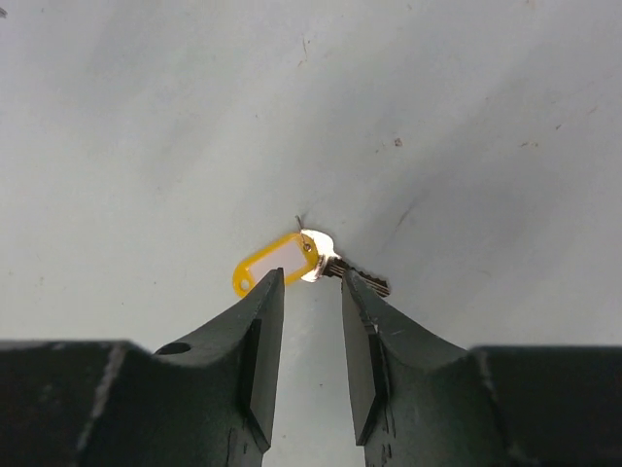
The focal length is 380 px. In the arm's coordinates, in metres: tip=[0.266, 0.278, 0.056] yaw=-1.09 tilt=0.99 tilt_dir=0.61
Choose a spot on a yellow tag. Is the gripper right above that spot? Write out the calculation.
Yellow tag: at (293, 253)
Spot straight below the gripper: (329, 276)
Gap right in the image ≈ -0.019 m
Gap up in the image ≈ 0.012 m
Image right, in the arm's axes = (cos(yaw), sin(yaw)) = (cos(-1.09), sin(-1.09)) = (0.462, -0.887)
Image up, in the arm's axes = (-sin(yaw), cos(yaw)) = (0.887, 0.462)
Move = gap right · image right + gap up · image up = -0.019 · (0.462, -0.887) + 0.012 · (0.887, 0.462) = (0.002, 0.022) m
Target = tip + move = (0.266, 0.278) + (0.002, 0.022) = (0.268, 0.300) m
Distance to move = √(0.002² + 0.022²) = 0.022 m
Lined up (within 0.02 m)? 0.022 ≥ 0.02, so no
